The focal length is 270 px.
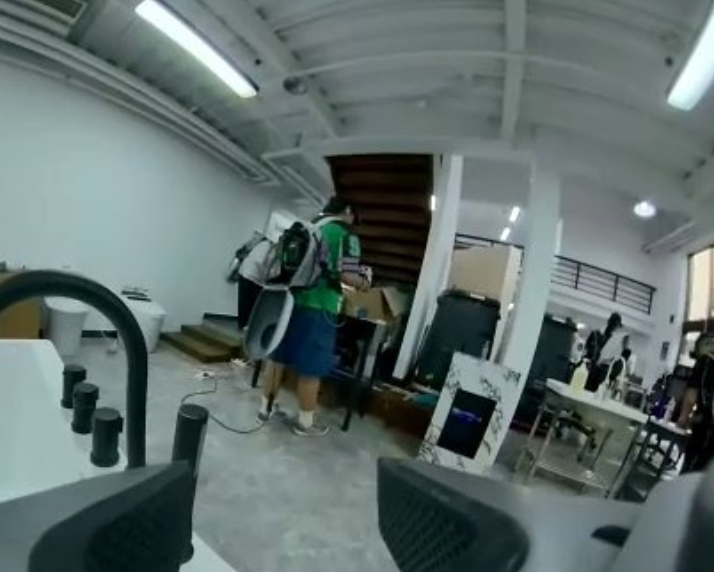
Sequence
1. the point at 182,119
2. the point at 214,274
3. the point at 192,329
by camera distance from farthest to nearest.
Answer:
1. the point at 214,274
2. the point at 192,329
3. the point at 182,119

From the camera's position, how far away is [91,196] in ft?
5.822

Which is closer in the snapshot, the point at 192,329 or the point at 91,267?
the point at 91,267

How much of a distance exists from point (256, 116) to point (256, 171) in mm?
837

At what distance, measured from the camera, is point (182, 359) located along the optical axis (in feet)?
7.278

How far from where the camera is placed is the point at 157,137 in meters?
2.339

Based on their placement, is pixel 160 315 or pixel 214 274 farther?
pixel 214 274

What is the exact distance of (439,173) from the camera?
3.229 meters

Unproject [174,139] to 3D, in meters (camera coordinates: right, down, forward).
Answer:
(-1.992, -1.838, 2.553)

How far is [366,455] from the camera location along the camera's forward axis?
155.2cm

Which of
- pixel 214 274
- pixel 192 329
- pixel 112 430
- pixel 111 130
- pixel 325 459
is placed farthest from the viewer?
pixel 214 274

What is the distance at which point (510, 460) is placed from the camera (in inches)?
77.77

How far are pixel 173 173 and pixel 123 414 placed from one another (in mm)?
2777

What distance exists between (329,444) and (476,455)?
99.8 centimetres

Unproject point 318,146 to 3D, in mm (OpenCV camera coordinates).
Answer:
(-380, -1621, 2997)

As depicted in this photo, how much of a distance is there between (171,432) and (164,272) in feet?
7.655

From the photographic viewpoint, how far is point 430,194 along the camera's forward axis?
3361mm

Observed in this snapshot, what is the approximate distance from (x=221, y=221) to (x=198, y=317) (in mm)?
1421

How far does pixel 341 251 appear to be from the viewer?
1.556 metres

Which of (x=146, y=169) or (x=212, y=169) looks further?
(x=212, y=169)

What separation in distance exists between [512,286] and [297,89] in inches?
127.83

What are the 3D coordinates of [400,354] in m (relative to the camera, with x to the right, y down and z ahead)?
(0.426, 0.637, 2.522)

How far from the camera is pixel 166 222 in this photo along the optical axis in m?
2.643
